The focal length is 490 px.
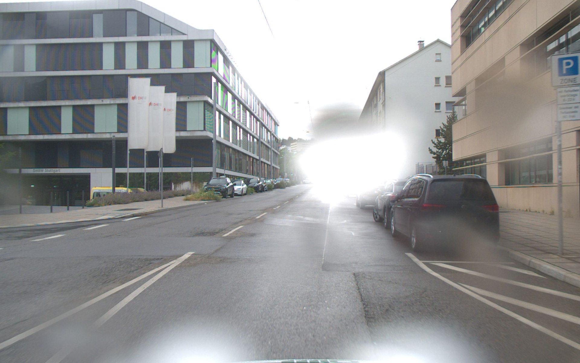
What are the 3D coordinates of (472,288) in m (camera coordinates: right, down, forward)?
(2.54, 1.50, 6.97)

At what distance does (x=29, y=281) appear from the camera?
7539 mm

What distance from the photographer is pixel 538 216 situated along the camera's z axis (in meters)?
17.6

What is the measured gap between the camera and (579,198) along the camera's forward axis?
1676cm

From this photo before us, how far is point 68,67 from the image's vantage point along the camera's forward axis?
57.2 meters

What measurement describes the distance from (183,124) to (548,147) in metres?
40.2

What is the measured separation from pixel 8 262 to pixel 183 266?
3743 mm

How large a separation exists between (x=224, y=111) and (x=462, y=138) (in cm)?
3581

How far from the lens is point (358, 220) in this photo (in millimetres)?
18947

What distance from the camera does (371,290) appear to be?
6890 mm

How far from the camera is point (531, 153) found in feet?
72.5

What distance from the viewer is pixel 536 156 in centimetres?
2090

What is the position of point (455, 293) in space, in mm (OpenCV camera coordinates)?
(2242, 1516, 6779)

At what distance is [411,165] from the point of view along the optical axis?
53924 mm

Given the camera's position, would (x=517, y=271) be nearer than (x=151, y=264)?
Yes

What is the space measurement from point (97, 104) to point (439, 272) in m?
53.0

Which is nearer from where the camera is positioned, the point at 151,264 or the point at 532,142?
the point at 151,264

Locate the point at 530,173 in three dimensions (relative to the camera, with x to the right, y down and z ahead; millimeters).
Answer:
(10679, -215, 22048)

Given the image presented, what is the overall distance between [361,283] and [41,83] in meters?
60.0

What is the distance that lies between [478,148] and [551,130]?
922 centimetres

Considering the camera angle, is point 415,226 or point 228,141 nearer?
point 415,226

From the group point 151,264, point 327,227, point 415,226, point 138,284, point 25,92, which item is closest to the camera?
point 138,284

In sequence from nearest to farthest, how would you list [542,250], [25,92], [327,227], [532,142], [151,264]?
[151,264], [542,250], [327,227], [532,142], [25,92]
